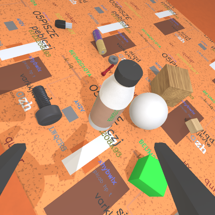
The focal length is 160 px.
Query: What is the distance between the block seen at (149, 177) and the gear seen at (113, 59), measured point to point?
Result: That's roughly 252mm.
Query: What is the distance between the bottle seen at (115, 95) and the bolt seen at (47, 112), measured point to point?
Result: That's roughly 106mm.
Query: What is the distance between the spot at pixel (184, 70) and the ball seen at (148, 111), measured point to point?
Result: That's roughly 143mm.
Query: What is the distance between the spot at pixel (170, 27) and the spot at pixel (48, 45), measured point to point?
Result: That's roughly 396mm.
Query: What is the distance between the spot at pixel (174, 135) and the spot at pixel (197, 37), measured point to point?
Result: That's roughly 392mm.
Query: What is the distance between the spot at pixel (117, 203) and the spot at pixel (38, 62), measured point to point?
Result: That's roughly 285mm.
